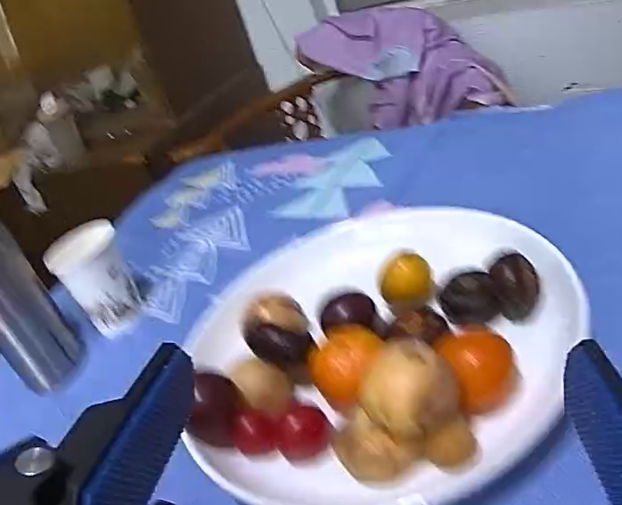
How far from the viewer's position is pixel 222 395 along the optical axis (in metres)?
0.297

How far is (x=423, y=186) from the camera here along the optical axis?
503 mm

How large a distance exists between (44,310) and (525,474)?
39.4 centimetres

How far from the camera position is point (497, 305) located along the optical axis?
0.322 meters

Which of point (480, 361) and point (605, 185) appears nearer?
point (480, 361)

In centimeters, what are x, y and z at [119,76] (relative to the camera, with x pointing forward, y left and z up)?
(162.8, 62.7, 54.8)

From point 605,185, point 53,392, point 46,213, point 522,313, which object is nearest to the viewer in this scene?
point 522,313

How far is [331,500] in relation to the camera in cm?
26.7

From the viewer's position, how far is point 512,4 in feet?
3.919

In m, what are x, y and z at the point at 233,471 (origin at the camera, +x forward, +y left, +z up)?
(0.290, 0.045, -0.123)

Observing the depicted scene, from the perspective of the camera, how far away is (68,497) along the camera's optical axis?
0.231 ft

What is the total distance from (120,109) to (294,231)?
4.008 ft

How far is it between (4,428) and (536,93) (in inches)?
52.84

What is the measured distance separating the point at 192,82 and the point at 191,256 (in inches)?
35.57

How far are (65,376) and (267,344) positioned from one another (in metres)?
0.240

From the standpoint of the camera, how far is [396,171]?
0.541 metres

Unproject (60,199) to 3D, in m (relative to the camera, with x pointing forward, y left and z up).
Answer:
(1.396, 0.693, 0.130)

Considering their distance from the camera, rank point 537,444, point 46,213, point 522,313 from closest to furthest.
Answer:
point 537,444 < point 522,313 < point 46,213

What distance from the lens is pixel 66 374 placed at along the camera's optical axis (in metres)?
0.456

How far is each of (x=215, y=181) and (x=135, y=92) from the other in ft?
3.446

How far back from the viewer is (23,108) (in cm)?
163.5

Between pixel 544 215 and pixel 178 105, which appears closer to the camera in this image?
pixel 544 215

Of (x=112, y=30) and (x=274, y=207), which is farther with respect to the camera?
(x=112, y=30)
